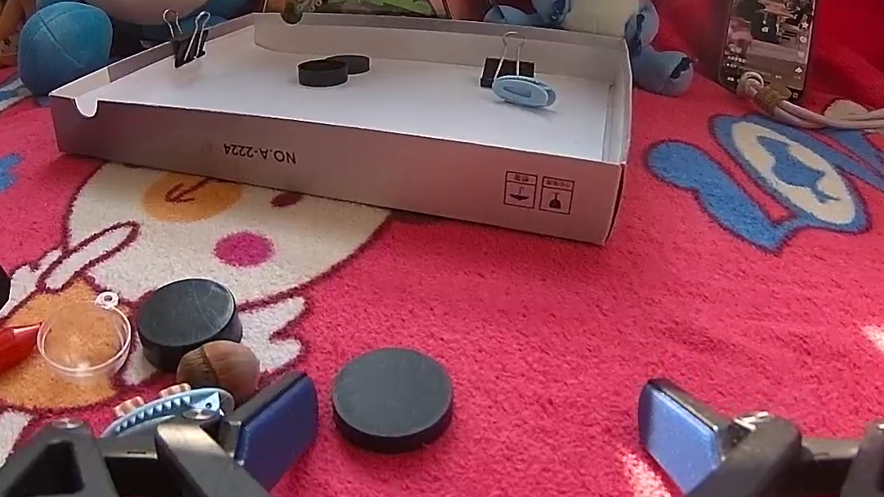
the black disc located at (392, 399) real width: 3.2 cm
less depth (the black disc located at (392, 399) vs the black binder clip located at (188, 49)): The black disc
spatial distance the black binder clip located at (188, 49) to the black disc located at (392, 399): 33.7 cm
